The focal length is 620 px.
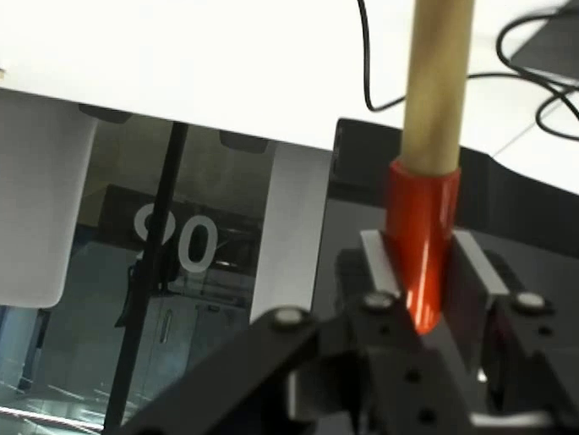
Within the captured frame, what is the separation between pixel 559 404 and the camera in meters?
0.100

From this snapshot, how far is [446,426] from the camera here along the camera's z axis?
0.285 ft

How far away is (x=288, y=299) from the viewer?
1471 mm

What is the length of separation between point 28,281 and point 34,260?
0.162 feet

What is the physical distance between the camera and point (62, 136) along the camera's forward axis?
1440 mm

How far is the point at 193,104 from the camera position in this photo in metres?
1.047

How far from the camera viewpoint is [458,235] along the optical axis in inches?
6.48

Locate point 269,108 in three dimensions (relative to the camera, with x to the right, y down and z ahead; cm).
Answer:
(-3.3, -17.6, 100.1)

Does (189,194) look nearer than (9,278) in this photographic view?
No

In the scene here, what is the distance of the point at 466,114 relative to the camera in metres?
0.885

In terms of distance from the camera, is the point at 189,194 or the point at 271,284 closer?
the point at 271,284

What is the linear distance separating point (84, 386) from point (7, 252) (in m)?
3.783

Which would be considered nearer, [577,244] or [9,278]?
[577,244]

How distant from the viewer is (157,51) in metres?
0.862

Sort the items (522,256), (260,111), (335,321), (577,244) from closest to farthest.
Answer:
1. (335,321)
2. (522,256)
3. (577,244)
4. (260,111)

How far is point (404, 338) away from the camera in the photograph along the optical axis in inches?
4.52

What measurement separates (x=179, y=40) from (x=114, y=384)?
1.838 metres

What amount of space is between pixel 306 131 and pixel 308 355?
38.50 inches

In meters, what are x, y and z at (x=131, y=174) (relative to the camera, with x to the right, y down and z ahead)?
(-1.229, -0.335, 4.849)

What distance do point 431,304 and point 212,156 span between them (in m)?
4.864

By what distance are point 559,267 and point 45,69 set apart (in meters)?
0.836

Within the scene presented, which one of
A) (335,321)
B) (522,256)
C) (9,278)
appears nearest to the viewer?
(335,321)

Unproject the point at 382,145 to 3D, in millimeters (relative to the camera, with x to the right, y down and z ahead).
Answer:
(84, -66, 559)
